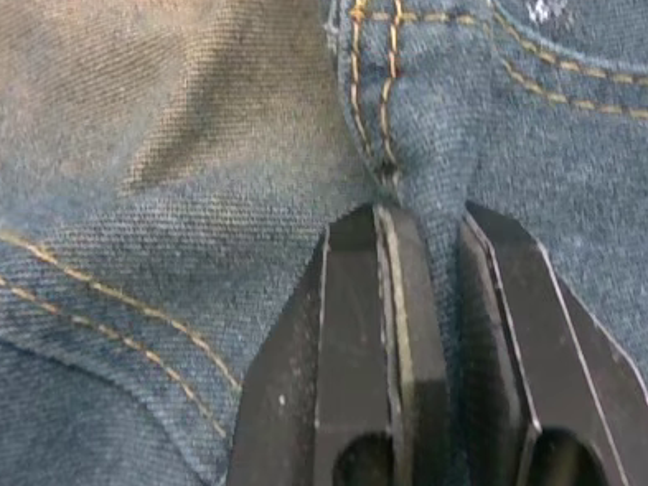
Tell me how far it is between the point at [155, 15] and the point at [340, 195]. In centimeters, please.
Best guess: 5.0 cm.
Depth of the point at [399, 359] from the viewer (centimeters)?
Close to 6.5 cm.
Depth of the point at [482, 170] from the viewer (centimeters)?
I'd estimate 9.6 cm.
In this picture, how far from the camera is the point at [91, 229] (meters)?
Its depth is about 0.095 m.
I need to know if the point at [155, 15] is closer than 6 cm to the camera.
No
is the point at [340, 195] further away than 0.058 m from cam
Yes
